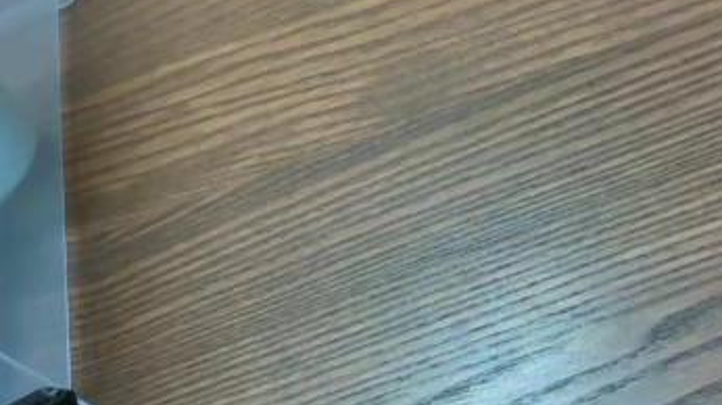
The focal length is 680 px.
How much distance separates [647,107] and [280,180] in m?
0.125

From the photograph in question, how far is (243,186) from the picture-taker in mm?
243

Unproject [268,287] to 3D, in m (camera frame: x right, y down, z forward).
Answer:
(-0.030, 0.027, 0.221)

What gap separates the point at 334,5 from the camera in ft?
0.904

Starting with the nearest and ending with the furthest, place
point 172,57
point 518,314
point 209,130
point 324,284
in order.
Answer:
1. point 518,314
2. point 324,284
3. point 209,130
4. point 172,57

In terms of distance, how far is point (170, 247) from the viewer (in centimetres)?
24.0

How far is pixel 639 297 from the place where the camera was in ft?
0.603

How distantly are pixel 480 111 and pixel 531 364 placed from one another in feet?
0.288

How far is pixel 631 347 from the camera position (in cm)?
17.9

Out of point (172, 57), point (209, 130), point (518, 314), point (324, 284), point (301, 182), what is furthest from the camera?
point (172, 57)

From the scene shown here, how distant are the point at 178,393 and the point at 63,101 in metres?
0.150

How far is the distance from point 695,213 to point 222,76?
182mm

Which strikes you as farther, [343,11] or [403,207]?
[343,11]

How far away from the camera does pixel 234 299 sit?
0.222 meters

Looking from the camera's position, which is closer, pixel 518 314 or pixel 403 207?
pixel 518 314

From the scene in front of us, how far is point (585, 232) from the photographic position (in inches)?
7.78

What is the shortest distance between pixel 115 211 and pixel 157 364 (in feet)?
0.215

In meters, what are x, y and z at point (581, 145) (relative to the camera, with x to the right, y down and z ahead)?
(0.070, -0.018, 0.212)

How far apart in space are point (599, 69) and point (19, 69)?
0.736 feet

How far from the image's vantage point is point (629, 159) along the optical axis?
0.671 ft

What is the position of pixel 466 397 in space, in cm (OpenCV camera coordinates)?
(2.9, 5.3, 18.5)

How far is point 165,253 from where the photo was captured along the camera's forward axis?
0.784 feet
